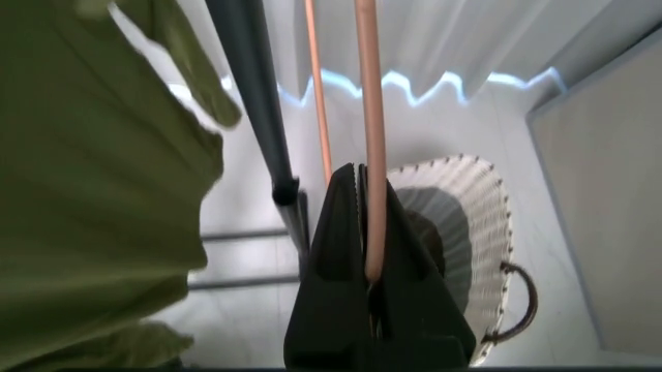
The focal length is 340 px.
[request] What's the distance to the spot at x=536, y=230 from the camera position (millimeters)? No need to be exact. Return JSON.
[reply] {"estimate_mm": 1122}
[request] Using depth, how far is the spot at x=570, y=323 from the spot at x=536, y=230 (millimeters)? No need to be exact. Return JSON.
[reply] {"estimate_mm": 302}
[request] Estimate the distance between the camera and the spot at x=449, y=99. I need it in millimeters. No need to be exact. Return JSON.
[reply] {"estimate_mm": 1268}
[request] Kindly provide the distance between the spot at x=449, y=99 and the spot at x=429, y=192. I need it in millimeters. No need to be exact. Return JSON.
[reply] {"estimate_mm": 555}
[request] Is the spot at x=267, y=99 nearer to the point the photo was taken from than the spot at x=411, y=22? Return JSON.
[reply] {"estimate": true}
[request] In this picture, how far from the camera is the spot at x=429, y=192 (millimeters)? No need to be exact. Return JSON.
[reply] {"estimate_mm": 880}
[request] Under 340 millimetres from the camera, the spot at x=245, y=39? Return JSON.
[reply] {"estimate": true}
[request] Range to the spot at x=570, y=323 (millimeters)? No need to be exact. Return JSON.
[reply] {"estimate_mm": 1050}
